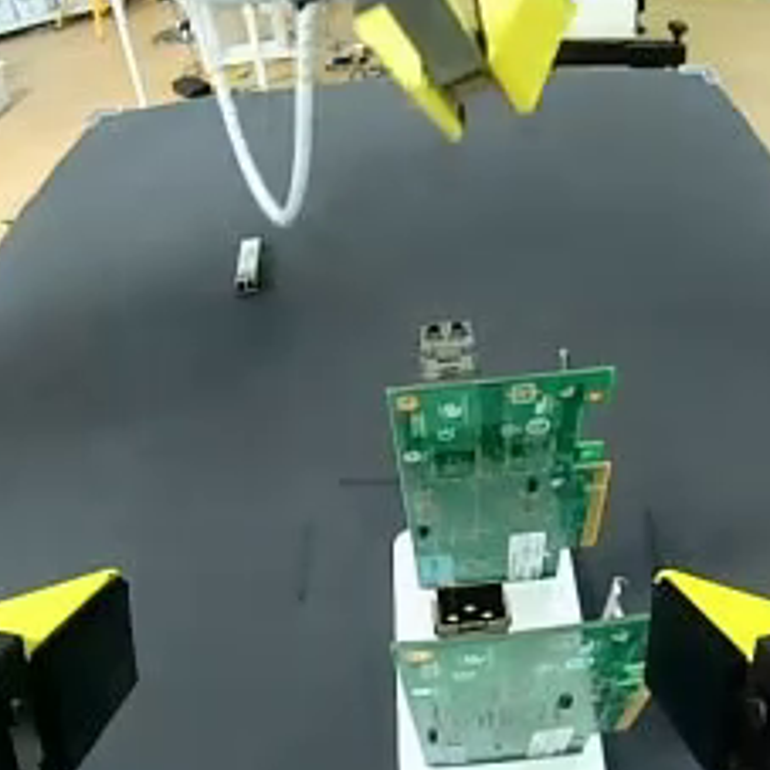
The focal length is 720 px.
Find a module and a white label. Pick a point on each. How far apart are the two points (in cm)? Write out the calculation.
Module: at (503, 476), depth: about 22.5 cm
White label: at (524, 551), depth: about 25.6 cm
Gap across the image: about 3.7 cm
Depth gap = 25.6 - 22.5 = 3.1 cm
Straight-line distance = sqrt(gap across the image^2 + depth gap^2) = sqrt(3.7^2 + 3.1^2) = 4.8 cm
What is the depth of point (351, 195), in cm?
54.8
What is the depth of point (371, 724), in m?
0.259
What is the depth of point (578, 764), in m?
0.231
